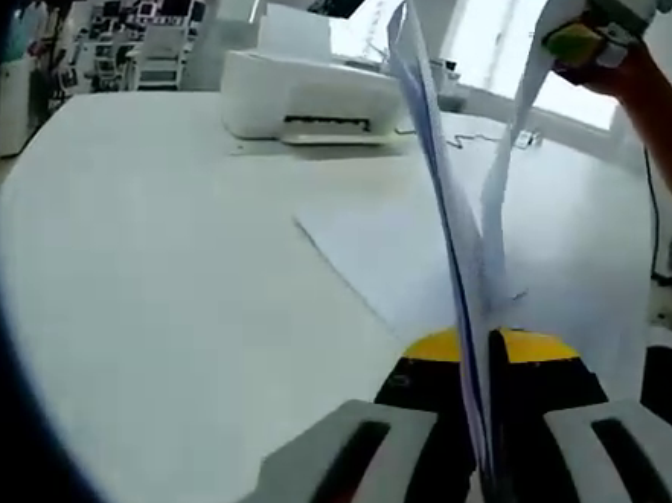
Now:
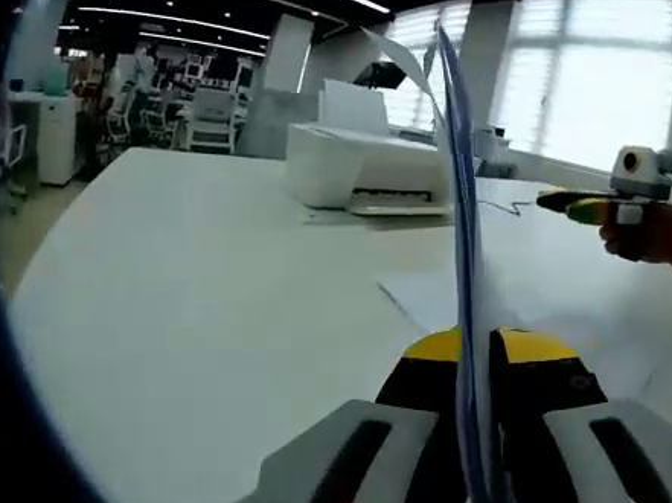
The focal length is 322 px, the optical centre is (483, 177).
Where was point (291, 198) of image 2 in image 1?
[223, 129]
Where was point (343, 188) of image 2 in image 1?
[275, 115]
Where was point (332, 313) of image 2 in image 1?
[247, 254]
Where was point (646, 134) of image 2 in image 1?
hidden
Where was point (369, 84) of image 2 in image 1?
[319, 13]
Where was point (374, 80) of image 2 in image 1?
[326, 9]
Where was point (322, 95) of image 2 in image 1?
[264, 20]
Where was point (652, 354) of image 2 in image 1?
[600, 310]
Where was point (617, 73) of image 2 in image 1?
hidden
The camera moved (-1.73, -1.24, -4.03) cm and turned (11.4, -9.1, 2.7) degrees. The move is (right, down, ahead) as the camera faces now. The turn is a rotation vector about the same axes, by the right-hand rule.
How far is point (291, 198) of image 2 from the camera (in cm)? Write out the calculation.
Same point in image 1: (223, 129)
Lens distortion: too large to triangulate
Estimated depth ~ 57.6 cm
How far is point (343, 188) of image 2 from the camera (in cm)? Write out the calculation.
Same point in image 1: (275, 115)
Lens distortion: too large to triangulate
Estimated depth ~ 57.1 cm
